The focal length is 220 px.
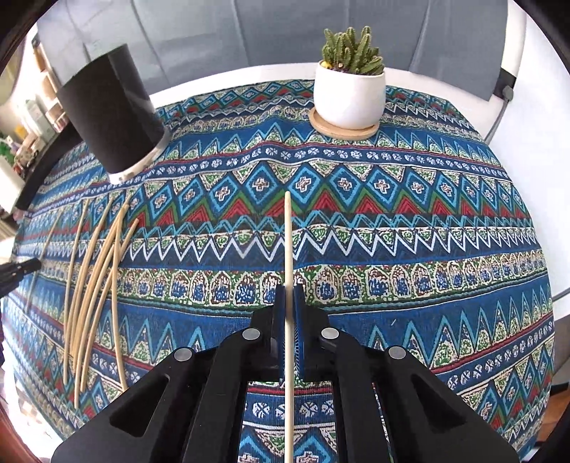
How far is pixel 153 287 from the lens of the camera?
151 millimetres

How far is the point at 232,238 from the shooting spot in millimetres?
165

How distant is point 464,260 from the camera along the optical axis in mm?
134

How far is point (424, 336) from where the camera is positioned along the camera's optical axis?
0.11 meters

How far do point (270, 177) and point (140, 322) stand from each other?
0.17 meters

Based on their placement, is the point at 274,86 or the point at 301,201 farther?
the point at 274,86

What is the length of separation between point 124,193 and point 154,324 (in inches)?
6.79

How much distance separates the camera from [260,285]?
0.477 feet

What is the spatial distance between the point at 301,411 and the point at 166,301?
0.12 metres

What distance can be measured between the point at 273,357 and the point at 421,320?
0.358ft

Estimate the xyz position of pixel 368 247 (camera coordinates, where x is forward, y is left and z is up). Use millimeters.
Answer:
(150, -61, -8)

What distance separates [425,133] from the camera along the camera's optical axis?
8.37 inches

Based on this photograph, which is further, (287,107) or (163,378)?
(287,107)

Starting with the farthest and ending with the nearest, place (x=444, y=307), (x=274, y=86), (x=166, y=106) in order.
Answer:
(x=166, y=106) > (x=274, y=86) > (x=444, y=307)

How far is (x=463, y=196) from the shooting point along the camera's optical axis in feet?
0.54

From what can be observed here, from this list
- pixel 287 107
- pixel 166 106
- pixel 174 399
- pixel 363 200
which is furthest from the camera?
pixel 166 106

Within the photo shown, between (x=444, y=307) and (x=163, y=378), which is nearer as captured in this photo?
(x=163, y=378)

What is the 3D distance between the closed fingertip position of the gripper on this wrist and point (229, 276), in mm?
45

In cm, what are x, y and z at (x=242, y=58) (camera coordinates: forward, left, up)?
(33.2, 8.4, 36.3)

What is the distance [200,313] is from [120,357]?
89mm

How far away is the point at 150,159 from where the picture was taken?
0.23 metres

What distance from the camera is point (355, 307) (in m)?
0.13

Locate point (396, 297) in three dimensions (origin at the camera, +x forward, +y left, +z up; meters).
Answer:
(0.131, -0.076, -0.041)

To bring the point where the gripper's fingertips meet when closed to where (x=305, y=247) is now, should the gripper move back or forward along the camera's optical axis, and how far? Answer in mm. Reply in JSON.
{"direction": "forward", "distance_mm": 26}

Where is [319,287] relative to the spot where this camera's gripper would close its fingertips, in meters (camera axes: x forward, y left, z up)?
(0.012, -0.023, 0.003)

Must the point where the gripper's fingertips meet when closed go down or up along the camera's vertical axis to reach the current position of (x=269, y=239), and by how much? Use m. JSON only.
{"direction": "up", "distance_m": 0.035}

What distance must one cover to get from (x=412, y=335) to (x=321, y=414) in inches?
3.04
